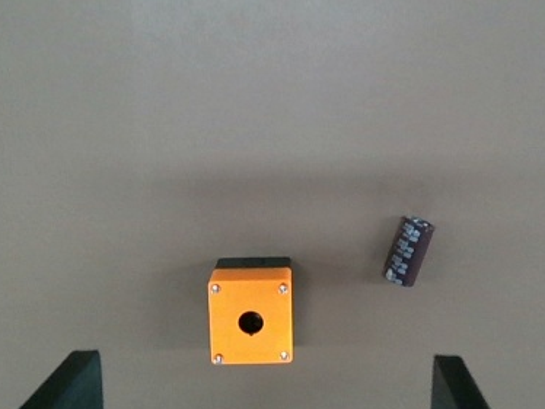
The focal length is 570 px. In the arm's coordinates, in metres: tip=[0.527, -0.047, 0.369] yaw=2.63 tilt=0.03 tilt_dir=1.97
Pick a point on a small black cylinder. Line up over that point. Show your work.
Small black cylinder: at (410, 251)
Where the gripper would land: (283, 173)
Error right in the picture ≈ 0.116 m
Error up in the picture ≈ -0.071 m
Picture right, in the arm's axes = (cos(yaw), sin(yaw)) = (cos(2.63), sin(2.63)) = (-0.872, 0.490)
Picture up, in the arm's axes = (-sin(yaw), cos(yaw)) = (-0.490, -0.872)
Move = error right × picture right + error up × picture up = 0.116 × (-0.872, 0.490) + (-0.071) × (-0.490, -0.872) = (-0.066, 0.119) m
Target = tip + move = (0.527, -0.047) + (-0.066, 0.119) = (0.461, 0.072) m
Length of the move = √((-0.066)² + 0.119²) = 0.136 m
Lined up to begin with (within 0.02 m)? 0.136 ≥ 0.02, so no
